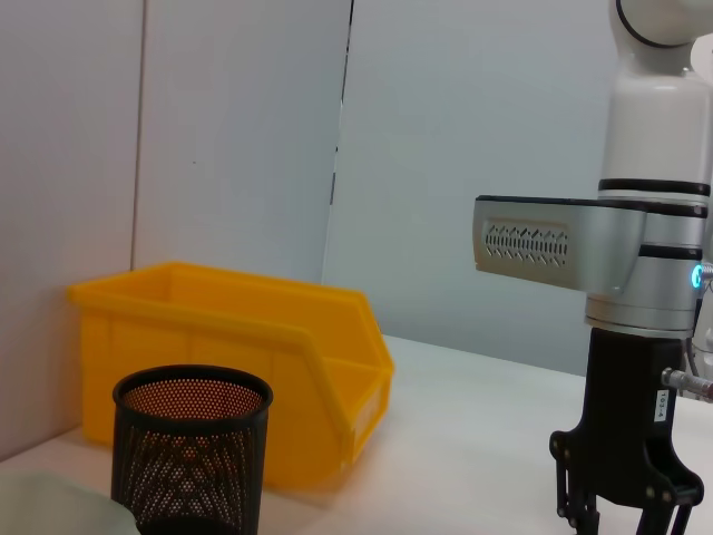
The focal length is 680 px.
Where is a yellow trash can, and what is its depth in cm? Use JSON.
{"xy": [257, 357], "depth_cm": 45.1}
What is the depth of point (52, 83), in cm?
45.8
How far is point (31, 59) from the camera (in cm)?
43.9
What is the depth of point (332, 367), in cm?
57.1
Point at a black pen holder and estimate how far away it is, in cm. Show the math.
Pixel: (192, 447)
Endpoints: (112, 448), (264, 451)
Size in the image = √((264 − 112)² + (451 − 448)²) = 152 px
True size ≈ 7.6 cm
Depth = focal length × true size ÷ size in the image = 680 × 7.6 ÷ 152 = 34.0 cm
